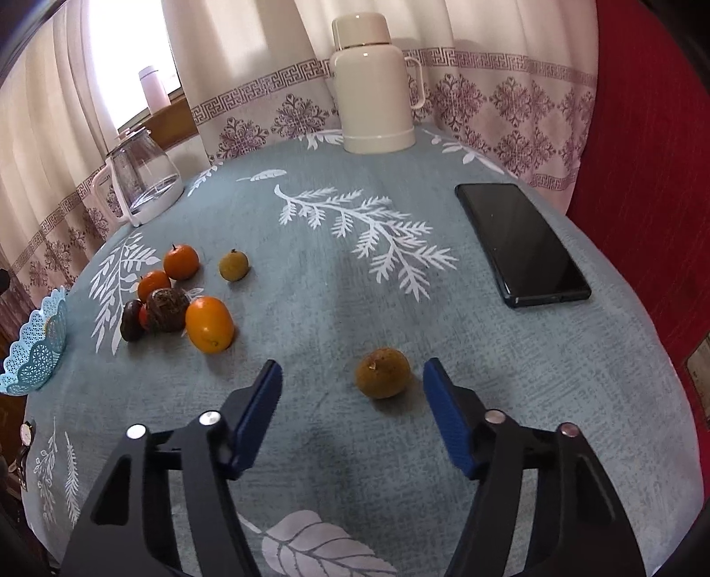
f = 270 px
Any idea how far the cream jug located at (x=371, y=81) is from the small yellow fruit located at (x=235, y=263) in inches?
Approx. 12.9 inches.

From this photo, how wide is the small yellow fruit located at (x=235, y=263) in inches?
Approx. 1.1 inches.

Is it the small yellow fruit located at (x=235, y=263) or the oval orange fruit located at (x=211, y=327) that's farther from the camera?
The small yellow fruit.

How far does the camera sit from the cream jug located at (x=371, y=81) in inches?
Approx. 12.4 inches.

